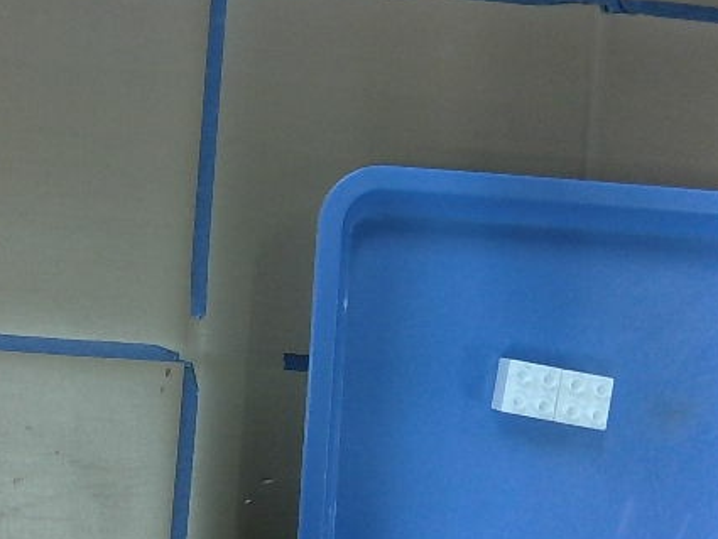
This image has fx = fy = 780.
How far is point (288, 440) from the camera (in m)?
0.484
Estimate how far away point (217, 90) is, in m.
0.485
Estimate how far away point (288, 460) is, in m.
0.484
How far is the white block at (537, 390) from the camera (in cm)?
47.6
